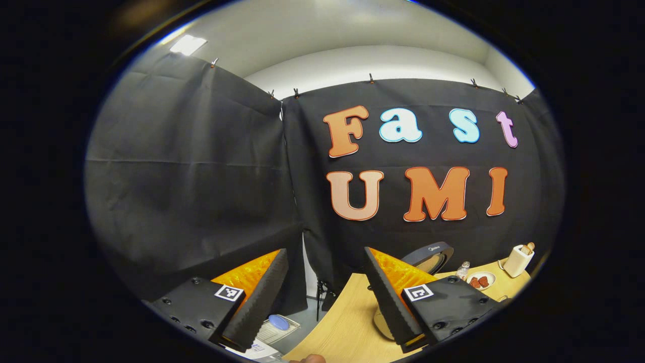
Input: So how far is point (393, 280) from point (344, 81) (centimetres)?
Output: 110.6 centimetres
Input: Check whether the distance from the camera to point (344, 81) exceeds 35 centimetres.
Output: yes
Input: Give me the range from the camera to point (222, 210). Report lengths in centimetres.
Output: 51.1 centimetres
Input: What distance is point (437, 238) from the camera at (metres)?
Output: 0.607 metres
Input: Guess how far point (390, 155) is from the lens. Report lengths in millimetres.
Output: 715 millimetres
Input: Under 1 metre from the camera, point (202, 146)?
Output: yes
